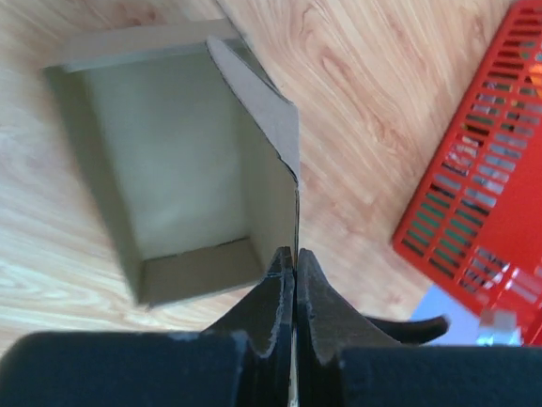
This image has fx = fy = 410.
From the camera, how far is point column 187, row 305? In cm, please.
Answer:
38.9cm
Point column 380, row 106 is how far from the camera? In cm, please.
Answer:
44.2cm
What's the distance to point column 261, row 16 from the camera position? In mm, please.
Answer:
310mm
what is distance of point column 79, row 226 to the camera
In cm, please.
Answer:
29.3cm
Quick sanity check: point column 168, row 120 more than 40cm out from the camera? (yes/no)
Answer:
no
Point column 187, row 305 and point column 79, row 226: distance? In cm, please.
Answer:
13.7cm
